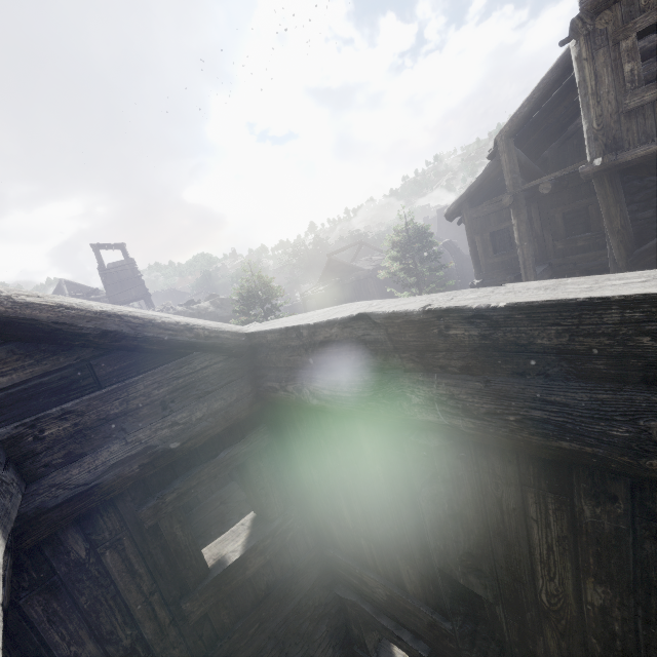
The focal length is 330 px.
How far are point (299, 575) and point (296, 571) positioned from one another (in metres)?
0.09

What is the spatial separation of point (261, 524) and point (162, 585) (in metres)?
1.09

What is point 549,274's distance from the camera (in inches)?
457

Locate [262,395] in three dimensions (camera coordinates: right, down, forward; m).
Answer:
(-0.68, 0.69, 3.36)

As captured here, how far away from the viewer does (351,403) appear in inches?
91.4

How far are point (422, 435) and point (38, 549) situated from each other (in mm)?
2779

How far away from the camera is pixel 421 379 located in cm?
190

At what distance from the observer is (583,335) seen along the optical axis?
130 cm

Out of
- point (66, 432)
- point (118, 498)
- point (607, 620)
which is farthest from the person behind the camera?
point (118, 498)

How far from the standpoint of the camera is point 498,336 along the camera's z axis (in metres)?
1.52

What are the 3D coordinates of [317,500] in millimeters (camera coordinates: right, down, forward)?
(-125, 1987, 3797)

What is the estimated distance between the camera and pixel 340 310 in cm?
241

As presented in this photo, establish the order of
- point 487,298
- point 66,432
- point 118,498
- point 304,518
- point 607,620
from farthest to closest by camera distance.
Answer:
point 304,518 > point 118,498 > point 66,432 > point 607,620 > point 487,298

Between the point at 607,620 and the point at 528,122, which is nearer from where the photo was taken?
the point at 607,620

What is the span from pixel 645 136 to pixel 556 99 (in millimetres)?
4696

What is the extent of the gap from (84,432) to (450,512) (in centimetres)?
263

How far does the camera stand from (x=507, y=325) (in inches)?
58.2

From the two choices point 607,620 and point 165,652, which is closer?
point 607,620

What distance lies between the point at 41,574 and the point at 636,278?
3.92m

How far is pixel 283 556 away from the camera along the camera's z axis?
12.6 feet

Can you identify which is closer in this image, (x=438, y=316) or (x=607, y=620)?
(x=438, y=316)

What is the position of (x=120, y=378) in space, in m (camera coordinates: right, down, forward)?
(-1.71, 0.41, 2.70)

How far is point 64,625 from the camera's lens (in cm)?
245
